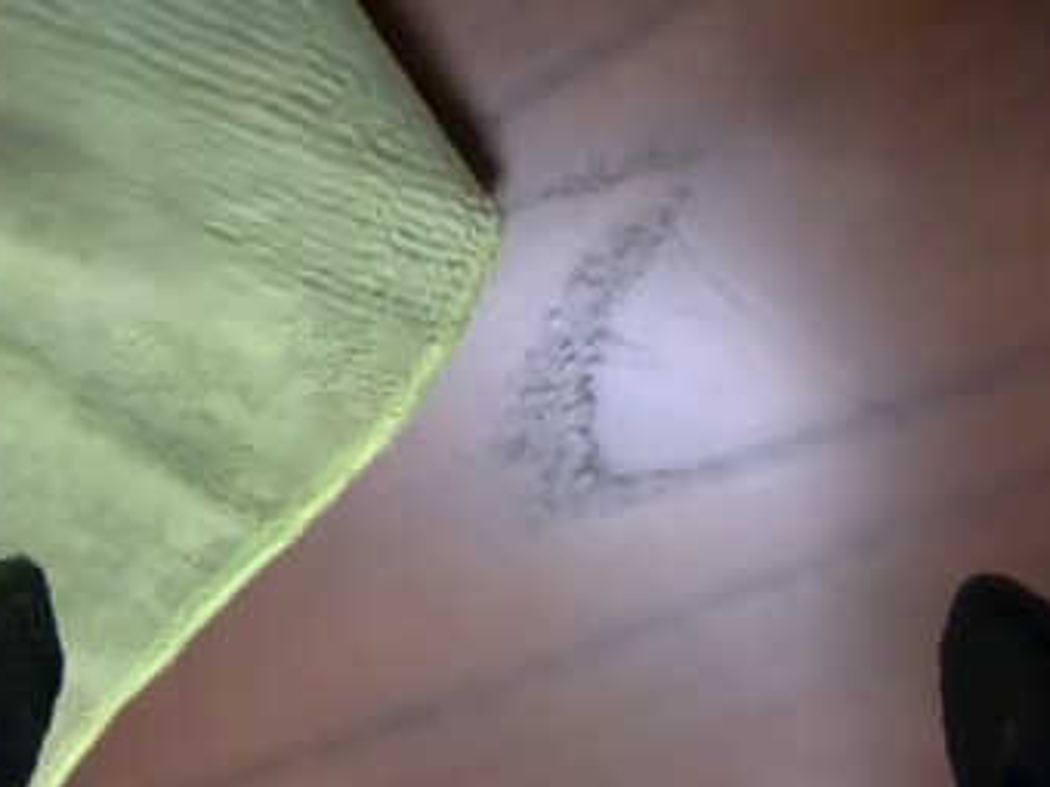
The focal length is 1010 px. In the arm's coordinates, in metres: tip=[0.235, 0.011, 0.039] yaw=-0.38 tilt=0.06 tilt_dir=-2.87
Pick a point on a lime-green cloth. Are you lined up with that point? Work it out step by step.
Lime-green cloth: at (1, 223)
Going straight down, the gripper lands at: (510, 367)
Error right in the image ≈ -0.067 m
Error up in the image ≈ 0.020 m
Image right, in the arm's axes = (cos(yaw), sin(yaw)) = (cos(-0.38), sin(-0.38)) = (0.929, -0.371)
Image up, in the arm's axes = (-sin(yaw), cos(yaw)) = (0.371, 0.929)
Move = error right × image right + error up × image up = -0.067 × (0.929, -0.371) + 0.020 × (0.371, 0.929) = (-0.055, 0.043) m
Goal = tip + move = (0.235, 0.011) + (-0.055, 0.043) = (0.180, 0.054) m
Length of the move = √((-0.055)² + 0.043²) = 0.070 m
Lined up (within 0.02 m)? 0.070 ≥ 0.02, so no
